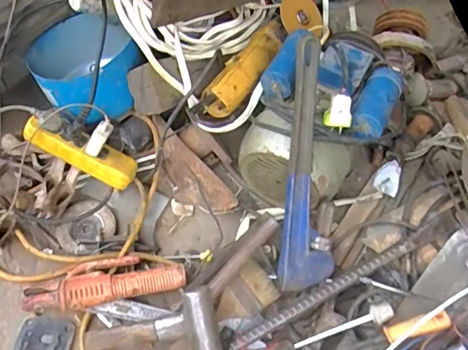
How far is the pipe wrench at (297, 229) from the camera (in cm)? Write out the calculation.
Edge pixels: (305, 34), (305, 289)
Actual size across the view: about 36.2 cm
Size in pixels = 289 - 34 = 255 px
Focal length: about 470 px
Depth = focal length * actual size / size in pixels = 470 * 36.2 / 255 = 66.7 cm
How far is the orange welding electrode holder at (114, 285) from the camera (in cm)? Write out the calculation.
Edge pixels: (21, 304), (183, 267)
Actual size across the view: about 24.5 cm
Size in pixels = sqrt((183 - 21)^2 + (304 - 267)^2) = 166 px
Depth = focal length * actual size / size in pixels = 470 * 24.5 / 166 = 69.4 cm
